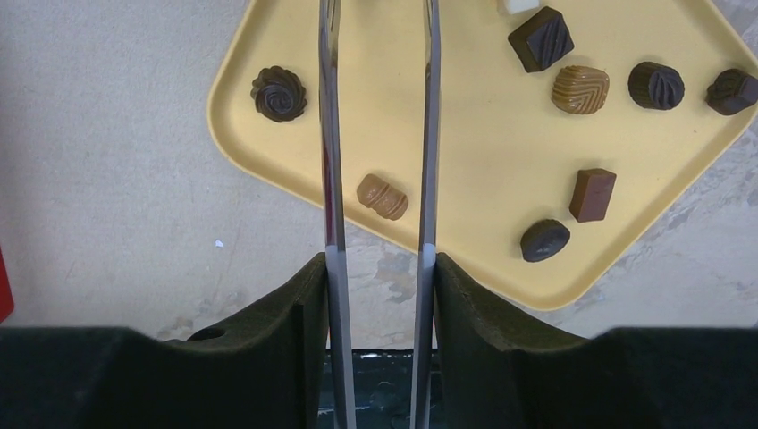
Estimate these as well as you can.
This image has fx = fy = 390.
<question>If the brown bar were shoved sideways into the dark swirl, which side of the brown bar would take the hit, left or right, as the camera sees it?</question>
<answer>Left.</answer>
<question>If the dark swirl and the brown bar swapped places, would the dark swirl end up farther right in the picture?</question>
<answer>Yes.</answer>
